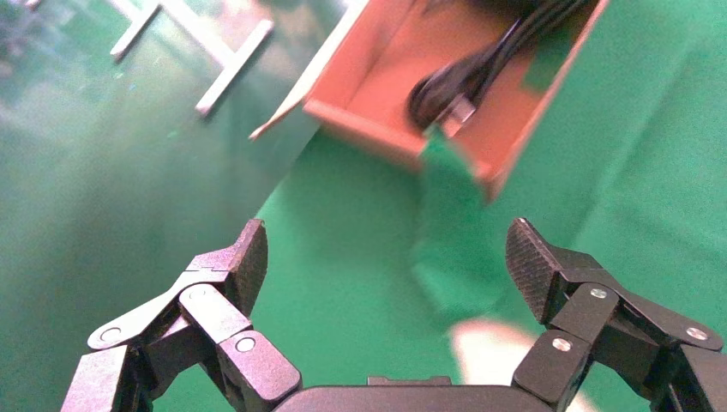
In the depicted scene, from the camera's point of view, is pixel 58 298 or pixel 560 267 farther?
pixel 58 298

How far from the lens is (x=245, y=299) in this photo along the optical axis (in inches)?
5.04

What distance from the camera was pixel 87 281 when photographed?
148.9cm

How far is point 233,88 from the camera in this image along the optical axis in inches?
62.88

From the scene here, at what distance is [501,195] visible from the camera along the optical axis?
295 mm

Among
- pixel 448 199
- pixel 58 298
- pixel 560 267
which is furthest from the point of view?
pixel 58 298

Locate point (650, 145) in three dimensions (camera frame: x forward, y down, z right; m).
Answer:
(0.267, -0.047, 0.207)

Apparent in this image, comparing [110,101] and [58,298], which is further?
[110,101]

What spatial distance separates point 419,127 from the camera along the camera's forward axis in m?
0.343

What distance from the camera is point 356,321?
0.304 meters

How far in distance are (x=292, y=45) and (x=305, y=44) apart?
6.0 cm

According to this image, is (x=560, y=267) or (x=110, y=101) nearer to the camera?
(x=560, y=267)

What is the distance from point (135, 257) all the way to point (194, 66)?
879 mm

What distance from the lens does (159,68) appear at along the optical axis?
5.798 ft

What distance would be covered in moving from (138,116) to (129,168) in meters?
0.266

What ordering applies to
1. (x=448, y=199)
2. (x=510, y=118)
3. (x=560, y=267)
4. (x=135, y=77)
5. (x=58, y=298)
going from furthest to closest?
1. (x=135, y=77)
2. (x=58, y=298)
3. (x=510, y=118)
4. (x=448, y=199)
5. (x=560, y=267)

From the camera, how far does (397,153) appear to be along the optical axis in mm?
300

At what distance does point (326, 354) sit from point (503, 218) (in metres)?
0.179

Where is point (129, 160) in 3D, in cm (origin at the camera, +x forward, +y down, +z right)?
(164.6, -22.1, -104.6)

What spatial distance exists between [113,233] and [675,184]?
1.805 metres

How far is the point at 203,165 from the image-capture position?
1.507 meters

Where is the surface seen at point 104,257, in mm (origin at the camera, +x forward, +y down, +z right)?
(1513, 193, -1065)

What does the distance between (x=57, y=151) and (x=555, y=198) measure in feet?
7.434
